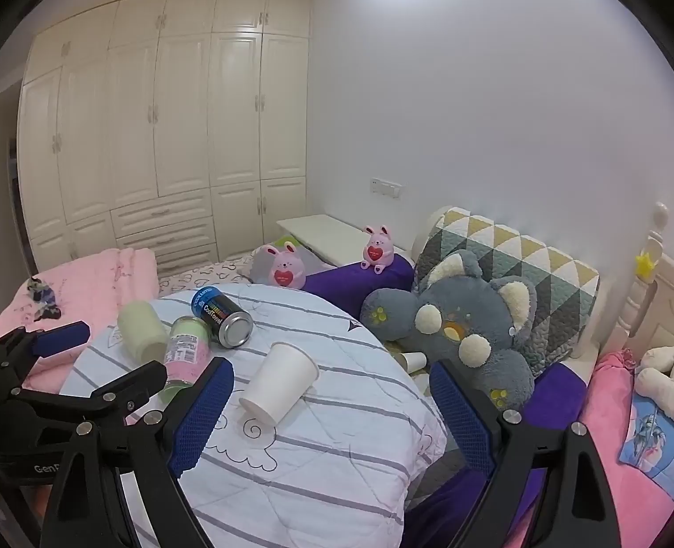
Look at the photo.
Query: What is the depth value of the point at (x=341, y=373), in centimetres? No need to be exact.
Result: I'd estimate 36 cm.
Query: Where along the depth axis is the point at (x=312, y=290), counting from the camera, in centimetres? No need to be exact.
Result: Its depth is about 85 cm.
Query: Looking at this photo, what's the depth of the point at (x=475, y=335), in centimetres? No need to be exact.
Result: I'd say 67 cm.
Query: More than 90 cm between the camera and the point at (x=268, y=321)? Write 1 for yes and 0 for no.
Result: 0
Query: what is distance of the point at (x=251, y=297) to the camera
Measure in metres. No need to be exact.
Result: 0.53 m or so.
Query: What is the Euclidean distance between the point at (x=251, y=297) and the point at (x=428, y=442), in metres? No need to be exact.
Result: About 0.42 m apart.
